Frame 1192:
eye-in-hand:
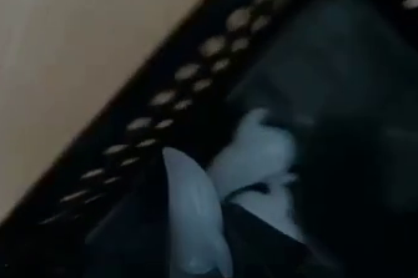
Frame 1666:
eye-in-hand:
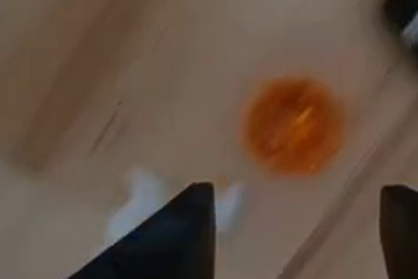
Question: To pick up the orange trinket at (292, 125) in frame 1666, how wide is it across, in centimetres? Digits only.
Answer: 2.4

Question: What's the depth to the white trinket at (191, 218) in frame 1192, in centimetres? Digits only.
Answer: 9.8

